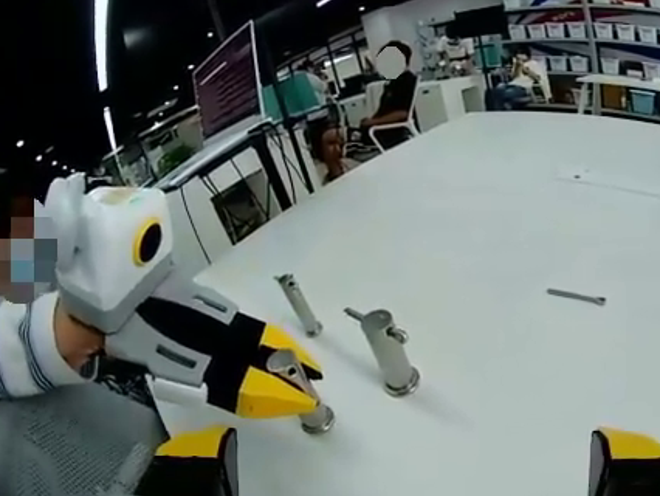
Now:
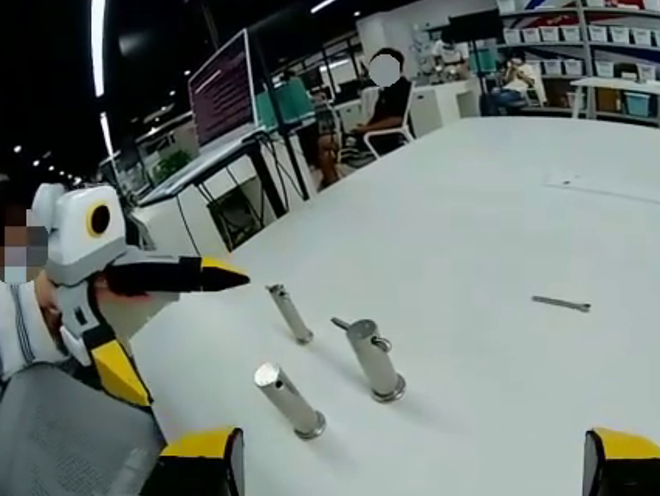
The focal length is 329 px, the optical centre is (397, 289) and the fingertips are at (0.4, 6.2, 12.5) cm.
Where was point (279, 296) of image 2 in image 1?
[288, 287]
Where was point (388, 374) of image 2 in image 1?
[402, 367]
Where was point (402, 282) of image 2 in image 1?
[413, 274]
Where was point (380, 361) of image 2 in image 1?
[394, 354]
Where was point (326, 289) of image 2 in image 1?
[335, 279]
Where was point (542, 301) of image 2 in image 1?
[555, 294]
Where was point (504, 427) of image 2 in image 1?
[517, 421]
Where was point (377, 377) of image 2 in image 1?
[391, 370]
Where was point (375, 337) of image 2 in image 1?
[391, 328]
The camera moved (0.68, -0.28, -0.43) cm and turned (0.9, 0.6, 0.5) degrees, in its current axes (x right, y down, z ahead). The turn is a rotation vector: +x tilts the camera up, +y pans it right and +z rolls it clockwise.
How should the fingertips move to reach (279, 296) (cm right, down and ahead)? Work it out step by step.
Match in image 1: (288, 287)
Lens distortion: small
With the camera's turn undone = (288, 287) rotated by (-0.9, -0.6, -0.5) degrees = (284, 293)
Shift in x = 284 - 279 = 5 px, too small to triangulate
Depth ≈ 26.6 cm
Right of the camera ≈ -10.0 cm
Down from the camera ≈ 0.7 cm
From the fingertips = (right, down, depth) - fingertips = (-10.0, 0.7, 26.6) - (0.4, 6.2, 12.5) = (-10.4, -5.5, 14.1) cm
Between the fingers? no
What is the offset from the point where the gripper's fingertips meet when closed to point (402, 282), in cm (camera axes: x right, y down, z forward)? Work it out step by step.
Match in image 1: (413, 274)
Lens distortion: small
With the camera's turn undone = (413, 274) rotated by (-0.9, -0.6, -0.5) degrees = (409, 279)
Shift in x = 409 - 402 = 7 px, too small to triangulate
Depth ≈ 34.0 cm
Right of the camera ≈ 0.4 cm
Down from the camera ≈ -0.6 cm
From the fingertips = (right, down, depth) - fingertips = (0.4, -0.6, 34.0) - (0.4, 6.2, 12.5) = (0.0, -6.8, 21.5) cm
Between the fingers? no
